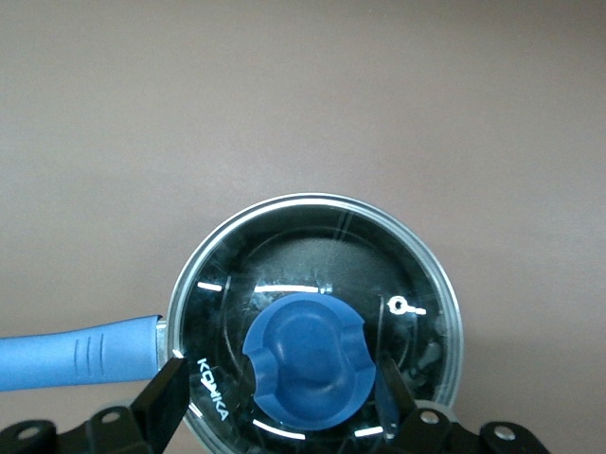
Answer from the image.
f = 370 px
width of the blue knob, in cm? Just about 5.1 centimetres.
